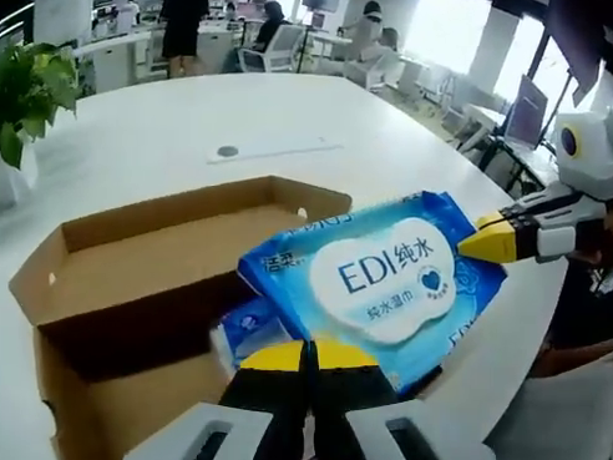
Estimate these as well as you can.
[request] Depth of the point at column 319, row 268 from the viewer? Tell me briefly.
[reply] Approximately 14.8 centimeters.
[request] What depth does the camera see the point at column 263, row 389 at? Tell me briefly.
[reply] The point at column 263, row 389 sits about 7.0 centimeters away.
[request] Distance between the point at column 319, row 268 and the point at column 263, row 389 please
Tell me briefly.
[reply] It comes to 8.5 centimeters.
[request] Of the point at column 391, row 5 and the point at column 314, row 178, which has the smaller depth? Tell me briefly.
[reply] The point at column 314, row 178, by the look of it.
[request] How far back from the lens is the point at column 307, row 52? Tell me briefly.
[reply] 370.4 centimeters or so.
